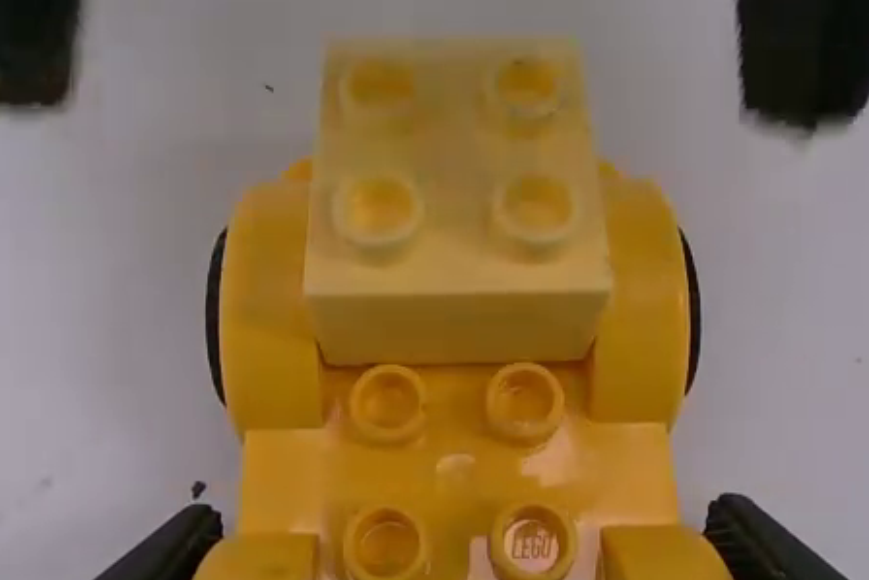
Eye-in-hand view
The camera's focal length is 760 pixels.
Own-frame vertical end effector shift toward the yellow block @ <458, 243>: up
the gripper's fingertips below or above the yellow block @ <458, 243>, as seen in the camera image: below
